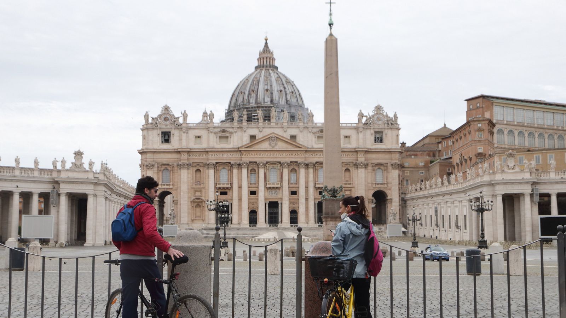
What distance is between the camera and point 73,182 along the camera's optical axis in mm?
48938

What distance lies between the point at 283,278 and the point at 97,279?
593 centimetres

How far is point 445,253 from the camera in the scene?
29.5 m

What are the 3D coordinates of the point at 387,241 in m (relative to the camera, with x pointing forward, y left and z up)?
(59.22, -10.43, -8.25)

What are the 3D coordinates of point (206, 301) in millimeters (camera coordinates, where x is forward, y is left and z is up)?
(8250, 1056, -1973)

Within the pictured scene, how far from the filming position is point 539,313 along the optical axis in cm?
1216

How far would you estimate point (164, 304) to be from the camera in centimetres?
802

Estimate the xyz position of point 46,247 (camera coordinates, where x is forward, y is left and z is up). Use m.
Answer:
(45.53, 18.11, -6.75)

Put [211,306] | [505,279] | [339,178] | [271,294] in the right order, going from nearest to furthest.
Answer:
1. [211,306]
2. [271,294]
3. [505,279]
4. [339,178]

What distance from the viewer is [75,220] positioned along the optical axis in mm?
55469

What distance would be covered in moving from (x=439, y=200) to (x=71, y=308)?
5783cm

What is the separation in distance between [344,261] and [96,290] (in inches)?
393

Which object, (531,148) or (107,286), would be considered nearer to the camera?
(107,286)

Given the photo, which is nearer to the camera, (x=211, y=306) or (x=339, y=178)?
(x=211, y=306)

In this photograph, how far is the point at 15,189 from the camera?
45.8 meters

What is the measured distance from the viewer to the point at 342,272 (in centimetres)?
783

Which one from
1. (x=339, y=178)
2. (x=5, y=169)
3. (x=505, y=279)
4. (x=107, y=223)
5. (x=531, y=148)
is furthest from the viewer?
(x=531, y=148)

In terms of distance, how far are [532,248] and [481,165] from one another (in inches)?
950

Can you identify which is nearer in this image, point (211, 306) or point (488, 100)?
point (211, 306)

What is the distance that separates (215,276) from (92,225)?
44.5m

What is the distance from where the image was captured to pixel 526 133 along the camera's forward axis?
2940 inches

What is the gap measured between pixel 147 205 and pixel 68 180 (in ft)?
144

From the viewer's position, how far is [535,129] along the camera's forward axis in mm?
75375
